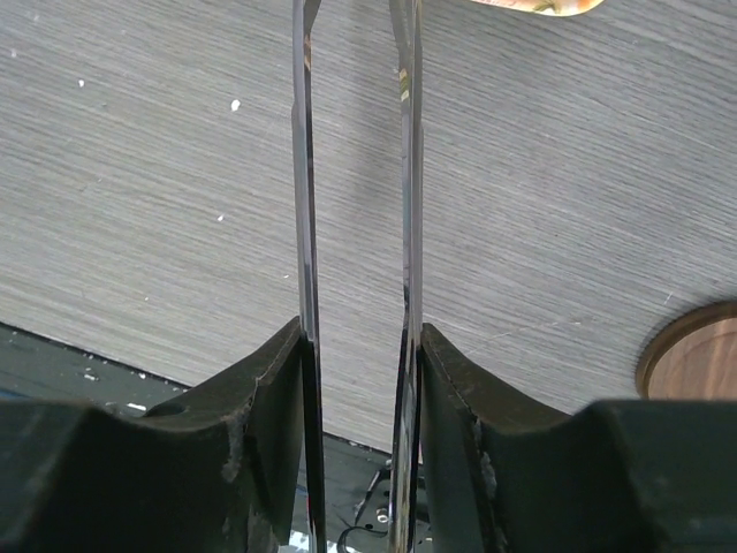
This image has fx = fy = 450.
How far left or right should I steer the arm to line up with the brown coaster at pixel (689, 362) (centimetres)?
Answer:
18.2 to the right
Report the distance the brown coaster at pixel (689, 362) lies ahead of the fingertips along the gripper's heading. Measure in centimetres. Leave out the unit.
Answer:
4.3
